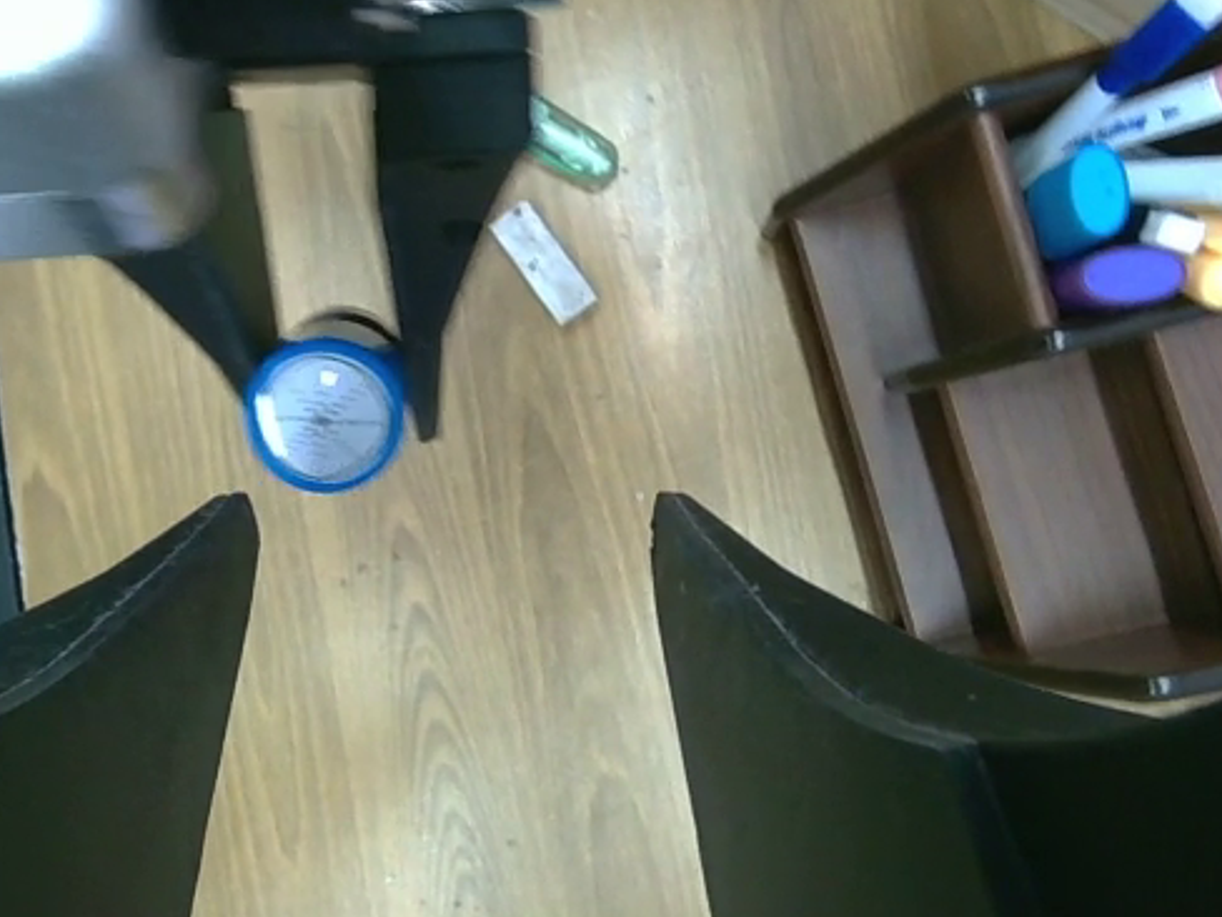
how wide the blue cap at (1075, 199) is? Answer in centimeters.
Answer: 2.8 cm
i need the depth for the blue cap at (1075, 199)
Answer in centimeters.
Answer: 26.8 cm
